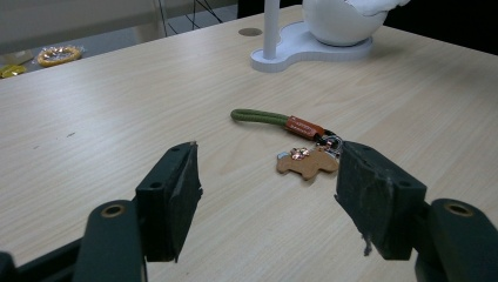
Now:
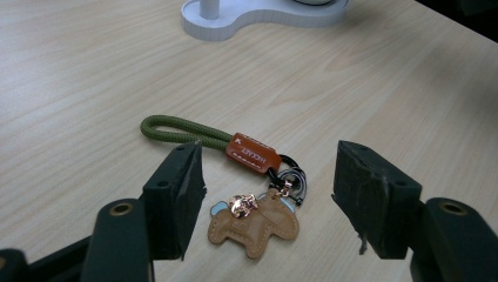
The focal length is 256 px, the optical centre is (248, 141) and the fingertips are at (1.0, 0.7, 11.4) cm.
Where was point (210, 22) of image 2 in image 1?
[270, 61]
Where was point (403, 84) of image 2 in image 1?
[423, 90]
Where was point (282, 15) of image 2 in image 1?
[321, 54]
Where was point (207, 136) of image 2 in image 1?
[272, 117]
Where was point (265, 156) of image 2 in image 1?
[313, 127]
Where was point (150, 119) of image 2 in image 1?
[237, 110]
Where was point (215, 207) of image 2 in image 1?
[280, 154]
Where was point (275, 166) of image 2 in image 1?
[320, 133]
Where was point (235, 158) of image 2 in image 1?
[292, 128]
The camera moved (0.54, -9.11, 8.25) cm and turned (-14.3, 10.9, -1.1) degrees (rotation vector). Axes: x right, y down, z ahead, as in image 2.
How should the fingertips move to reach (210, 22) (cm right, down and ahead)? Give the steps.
Match in image 1: (270, 61)
Lens distortion: small
Corrected for the turn = (270, 61) rotated by (14.3, -10.9, 1.1) degrees = (223, -17)
Parallax in y = -17 - 22 = -39 px
Pixels from centre = -17 - 141 = -158 px
Depth = (focal length * move down - pixels from centre * move ahead) / parallax = (256 * (-9.11) - (-158) * 8.25) / (-39) = (-2332.16 - (-1303.5)) / (-39) = -1028.66 / (-39) = 26.4 cm
Right of the camera = (x - centre x) * depth / focal length = (210 - 248) * 26.4 / 256 = -3.9 cm
Down from the camera = (y - centre y) * depth / focal length = (22 - 141) * 26.4 / 256 = -12.3 cm
Offset = (right, down, depth) - fingertips = (-3.9, -12.3, 26.4) - (1.0, 0.7, 11.4) = (-4.9, -13.0, 15.0) cm
Between the fingers? no
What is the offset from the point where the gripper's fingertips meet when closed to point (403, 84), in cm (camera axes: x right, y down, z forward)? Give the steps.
Match in image 1: (423, 90)
Lens distortion: small
Corrected for the turn = (423, 90) rotated by (14.3, -10.9, 1.1) degrees = (371, 31)
Parallax in y = 31 - 84 = -53 px
Pixels from centre = 31 - 141 = -110 px
Depth = (focal length * move down - pixels from centre * move ahead) / parallax = (256 * (-9.11) - (-110) * 8.25) / (-53) = (-2332.16 - (-907.5)) / (-53) = -1424.66 / (-53) = 26.9 cm
Right of the camera: about 16.4 cm
Down from the camera: about -6.1 cm
Offset = (right, down, depth) - fingertips = (16.4, -6.1, 26.9) - (1.0, 0.7, 11.4) = (15.4, -6.8, 15.5) cm
Between the fingers? no
